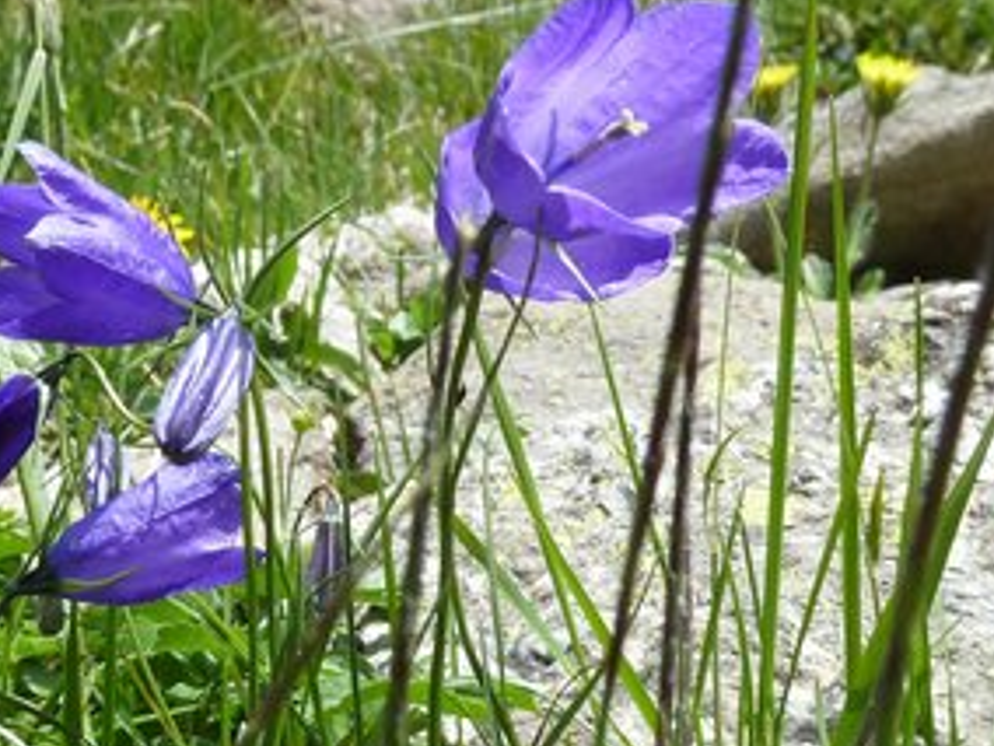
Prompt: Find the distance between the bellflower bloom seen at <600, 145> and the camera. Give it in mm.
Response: About 223 millimetres

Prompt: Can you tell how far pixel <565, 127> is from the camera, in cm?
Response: About 22.1 centimetres

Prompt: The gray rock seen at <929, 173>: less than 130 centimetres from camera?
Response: Yep

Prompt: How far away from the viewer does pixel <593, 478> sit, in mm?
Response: About 374 millimetres

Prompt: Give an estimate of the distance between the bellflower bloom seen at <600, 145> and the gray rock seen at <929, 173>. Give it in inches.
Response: About 19.1 inches

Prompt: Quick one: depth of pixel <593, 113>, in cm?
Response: About 22.1 centimetres

